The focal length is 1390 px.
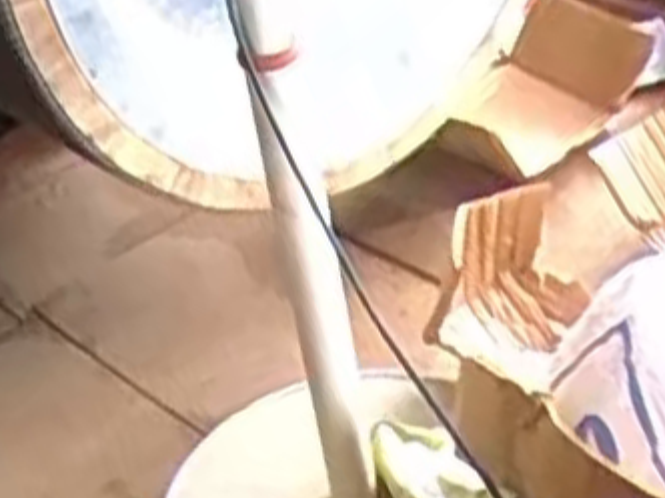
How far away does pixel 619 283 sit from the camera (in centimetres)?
112.8

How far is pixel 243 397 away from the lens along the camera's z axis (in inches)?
51.92

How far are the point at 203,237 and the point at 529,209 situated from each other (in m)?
0.39

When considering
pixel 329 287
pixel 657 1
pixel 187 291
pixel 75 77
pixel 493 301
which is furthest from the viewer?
pixel 657 1

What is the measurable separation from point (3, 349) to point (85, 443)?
0.23 m

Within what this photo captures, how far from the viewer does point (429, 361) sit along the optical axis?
123.2 cm

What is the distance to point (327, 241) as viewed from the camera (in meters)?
1.02

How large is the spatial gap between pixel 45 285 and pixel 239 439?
0.42 meters

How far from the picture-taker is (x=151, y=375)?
1340mm

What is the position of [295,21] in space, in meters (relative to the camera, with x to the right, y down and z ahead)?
(-0.031, -0.194, 1.187)

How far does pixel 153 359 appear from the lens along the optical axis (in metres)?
1.36

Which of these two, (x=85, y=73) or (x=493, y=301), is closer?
(x=85, y=73)

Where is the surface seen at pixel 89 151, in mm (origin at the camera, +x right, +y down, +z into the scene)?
(-215, -86, 1234)

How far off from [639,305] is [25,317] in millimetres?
709

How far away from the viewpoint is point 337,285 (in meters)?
1.05

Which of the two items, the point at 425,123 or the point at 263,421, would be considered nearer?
the point at 263,421

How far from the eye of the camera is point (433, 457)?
1180 mm

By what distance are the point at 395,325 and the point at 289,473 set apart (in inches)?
8.84

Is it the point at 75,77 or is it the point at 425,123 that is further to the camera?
the point at 425,123

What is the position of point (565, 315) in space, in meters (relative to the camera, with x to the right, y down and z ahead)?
(0.223, 0.063, 1.321)

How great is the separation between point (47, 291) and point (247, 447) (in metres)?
0.43

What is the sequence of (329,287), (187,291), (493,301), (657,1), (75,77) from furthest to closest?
(657,1) → (187,291) → (493,301) → (75,77) → (329,287)

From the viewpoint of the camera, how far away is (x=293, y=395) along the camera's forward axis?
125.5 cm
